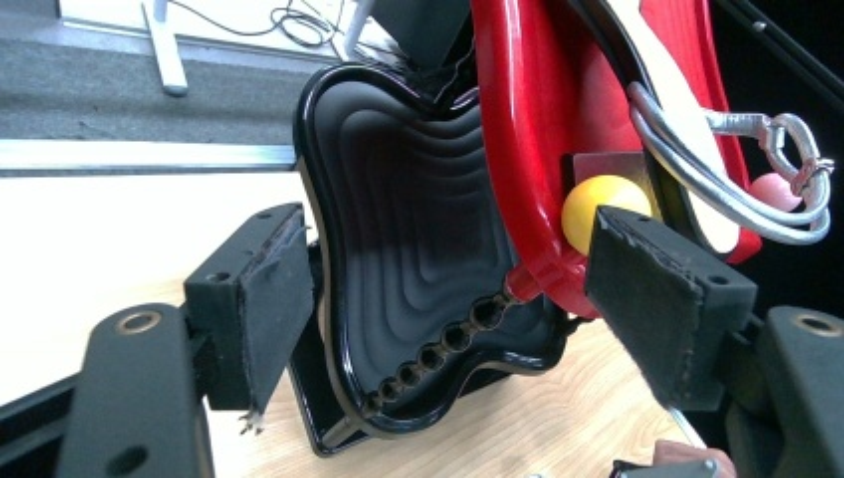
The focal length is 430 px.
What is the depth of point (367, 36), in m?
2.16
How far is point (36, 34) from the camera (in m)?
1.25
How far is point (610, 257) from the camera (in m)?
0.10
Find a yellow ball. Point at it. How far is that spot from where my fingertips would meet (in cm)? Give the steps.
Where the fingertips would meet: pixel (460, 246), depth ≈ 11.2 cm
Yellow ball: pixel (606, 190), depth ≈ 15.9 cm
Ahead = object depth − fingertip depth = 15.9 − 11.2 = 4.7 cm
Right of the fingertips ≈ 5.8 cm
Down from the fingertips ≈ -2.0 cm
Distance = √(ahead² + right² + down²) = √(4.7² + 5.8² + (-2.0)²) = 7.7 cm
